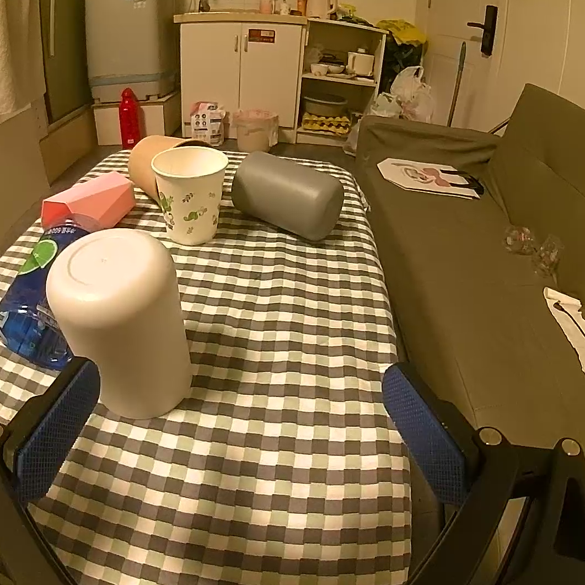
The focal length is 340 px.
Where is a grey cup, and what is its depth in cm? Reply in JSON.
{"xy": [286, 202], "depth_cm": 33.0}
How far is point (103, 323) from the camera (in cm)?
14.1
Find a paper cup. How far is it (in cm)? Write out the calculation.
Location: (190, 199)
Endpoints: (156, 187), (221, 198)
Size in pixels = √((221 - 156)² + (198 - 187)²) = 66 px
Actual size ≈ 6.1 cm
Depth = focal length × actual size / size in pixels = 340 × 6.1 / 66 = 31.4 cm
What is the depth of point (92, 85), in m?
1.771
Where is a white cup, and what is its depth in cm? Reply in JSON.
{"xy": [121, 328], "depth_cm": 14.5}
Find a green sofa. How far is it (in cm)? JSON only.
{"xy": [477, 278], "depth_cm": 62.7}
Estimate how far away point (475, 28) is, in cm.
107.4
